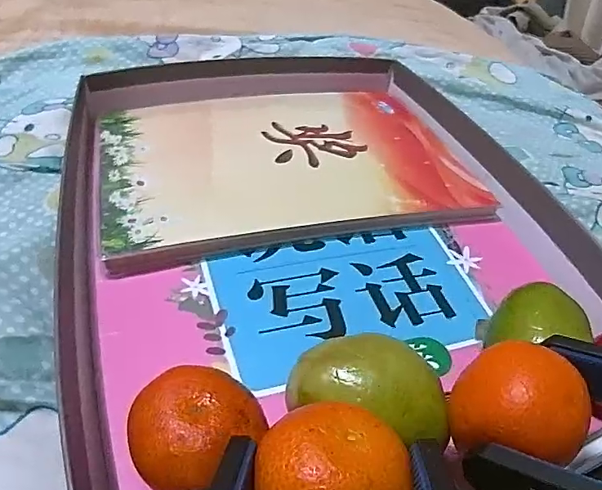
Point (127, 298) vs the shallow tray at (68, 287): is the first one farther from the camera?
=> yep
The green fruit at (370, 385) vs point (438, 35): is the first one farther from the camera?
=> nope
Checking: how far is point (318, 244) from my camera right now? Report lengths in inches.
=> Roughly 9.0 inches.
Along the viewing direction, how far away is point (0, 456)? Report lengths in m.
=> Looks like 0.136 metres.
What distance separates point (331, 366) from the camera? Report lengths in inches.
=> 5.4 inches.
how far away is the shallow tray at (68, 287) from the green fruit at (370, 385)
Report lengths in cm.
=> Approximately 11.2 centimetres.
